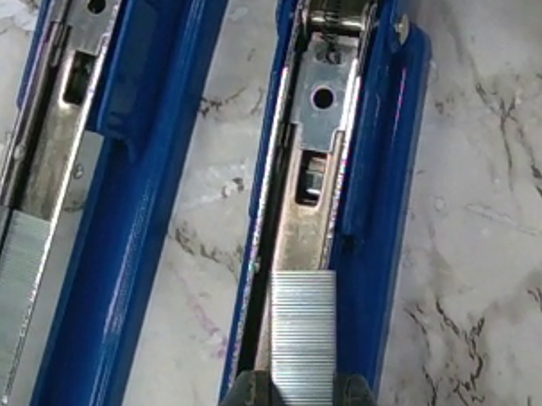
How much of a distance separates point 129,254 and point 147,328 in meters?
0.020

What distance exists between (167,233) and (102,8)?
0.173 ft

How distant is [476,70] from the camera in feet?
0.561

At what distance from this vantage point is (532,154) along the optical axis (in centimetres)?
16.6

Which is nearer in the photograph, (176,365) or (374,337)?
(374,337)

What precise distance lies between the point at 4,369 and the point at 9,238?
0.028 metres

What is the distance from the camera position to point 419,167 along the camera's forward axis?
173mm

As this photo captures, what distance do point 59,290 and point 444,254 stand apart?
0.085 m

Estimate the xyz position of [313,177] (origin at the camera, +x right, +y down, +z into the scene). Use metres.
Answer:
(0.009, -0.005, 0.156)

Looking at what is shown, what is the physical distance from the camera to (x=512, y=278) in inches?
6.53

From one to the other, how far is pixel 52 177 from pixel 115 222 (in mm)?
20

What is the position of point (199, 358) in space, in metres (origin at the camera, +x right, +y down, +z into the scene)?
(-0.017, 0.038, 0.186)

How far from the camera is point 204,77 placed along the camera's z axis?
0.188 m

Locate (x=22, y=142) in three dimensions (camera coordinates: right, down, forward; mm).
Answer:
(-52, -12, 171)

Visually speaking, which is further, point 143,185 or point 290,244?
point 143,185

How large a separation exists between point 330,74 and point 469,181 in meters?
0.041

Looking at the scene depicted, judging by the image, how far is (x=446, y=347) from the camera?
0.169 m

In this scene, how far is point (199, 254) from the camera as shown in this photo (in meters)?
0.188

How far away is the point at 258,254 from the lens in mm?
159

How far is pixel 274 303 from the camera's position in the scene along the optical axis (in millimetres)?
146
